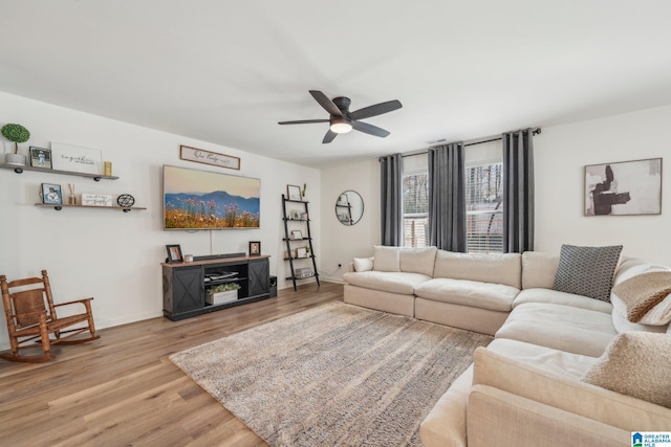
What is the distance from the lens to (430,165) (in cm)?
438

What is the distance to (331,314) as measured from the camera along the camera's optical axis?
3.62 m

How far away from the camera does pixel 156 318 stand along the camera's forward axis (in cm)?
352

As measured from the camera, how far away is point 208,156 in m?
4.15

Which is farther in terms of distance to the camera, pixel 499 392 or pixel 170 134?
pixel 170 134

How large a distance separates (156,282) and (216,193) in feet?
4.83

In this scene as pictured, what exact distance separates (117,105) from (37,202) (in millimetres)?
1301

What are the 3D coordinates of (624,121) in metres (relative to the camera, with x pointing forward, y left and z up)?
(3.10, -3.32, 1.17)

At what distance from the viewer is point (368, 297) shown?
12.7 feet

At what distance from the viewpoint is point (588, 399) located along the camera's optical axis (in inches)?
32.1

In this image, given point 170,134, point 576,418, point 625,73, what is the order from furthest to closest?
point 170,134
point 625,73
point 576,418

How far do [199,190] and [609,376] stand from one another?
432cm

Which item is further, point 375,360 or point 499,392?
point 375,360

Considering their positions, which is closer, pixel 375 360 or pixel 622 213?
pixel 375 360

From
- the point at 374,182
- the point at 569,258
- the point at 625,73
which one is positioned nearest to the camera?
the point at 625,73

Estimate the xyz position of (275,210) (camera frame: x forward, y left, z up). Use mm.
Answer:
(5156, 1154, 241)

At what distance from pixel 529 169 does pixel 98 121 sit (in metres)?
5.40

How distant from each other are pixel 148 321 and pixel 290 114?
3.12 metres

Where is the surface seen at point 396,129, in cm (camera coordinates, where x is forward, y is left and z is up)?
(357, -81, 125)

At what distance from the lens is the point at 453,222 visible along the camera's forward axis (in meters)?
4.15

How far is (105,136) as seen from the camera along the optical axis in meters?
3.22

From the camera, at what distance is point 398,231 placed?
4789mm

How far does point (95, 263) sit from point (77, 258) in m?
0.18
